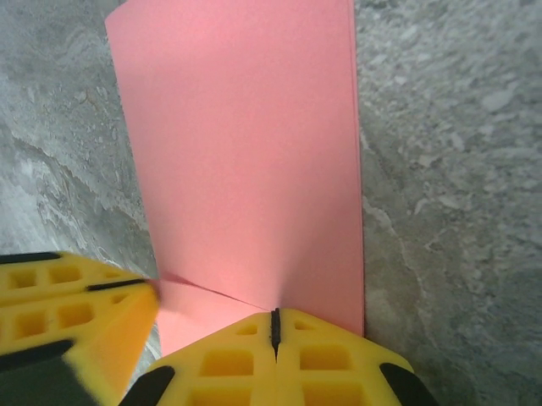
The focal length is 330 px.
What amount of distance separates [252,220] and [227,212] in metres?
0.011

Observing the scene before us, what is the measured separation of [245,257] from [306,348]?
0.036 meters

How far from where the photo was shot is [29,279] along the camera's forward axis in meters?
0.117

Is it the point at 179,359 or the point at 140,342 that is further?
the point at 140,342

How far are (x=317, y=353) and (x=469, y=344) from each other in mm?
30

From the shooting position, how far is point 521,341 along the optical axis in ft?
0.182

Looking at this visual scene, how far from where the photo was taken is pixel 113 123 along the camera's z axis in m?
0.139

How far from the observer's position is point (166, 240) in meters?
0.131

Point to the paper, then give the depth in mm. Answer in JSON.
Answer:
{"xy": [254, 152], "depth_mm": 86}

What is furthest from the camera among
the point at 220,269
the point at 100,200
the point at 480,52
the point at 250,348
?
the point at 100,200

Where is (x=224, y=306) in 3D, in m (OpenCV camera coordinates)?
(-0.016, 0.036, 0.114)

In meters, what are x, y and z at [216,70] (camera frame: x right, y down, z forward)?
(-0.015, -0.036, 0.089)

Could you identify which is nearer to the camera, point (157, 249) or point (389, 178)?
point (389, 178)

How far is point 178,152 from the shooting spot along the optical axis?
110 mm

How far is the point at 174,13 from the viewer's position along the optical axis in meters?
0.095

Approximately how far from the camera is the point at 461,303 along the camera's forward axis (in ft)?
0.199

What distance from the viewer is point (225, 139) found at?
93 mm

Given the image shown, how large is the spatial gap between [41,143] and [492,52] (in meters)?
0.253
